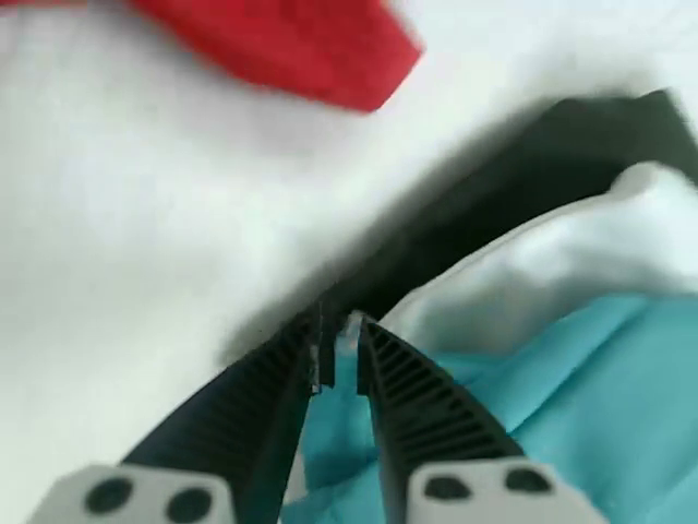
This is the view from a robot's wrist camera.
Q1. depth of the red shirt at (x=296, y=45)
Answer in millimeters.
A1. 140 mm

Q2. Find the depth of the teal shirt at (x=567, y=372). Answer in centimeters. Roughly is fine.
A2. 12 cm

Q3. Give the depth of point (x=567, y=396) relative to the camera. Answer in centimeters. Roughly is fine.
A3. 12 cm

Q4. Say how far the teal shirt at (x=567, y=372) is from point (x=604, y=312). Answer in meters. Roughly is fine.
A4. 0.02 m

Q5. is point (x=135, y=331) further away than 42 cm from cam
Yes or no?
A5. no

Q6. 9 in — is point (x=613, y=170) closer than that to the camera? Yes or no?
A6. yes

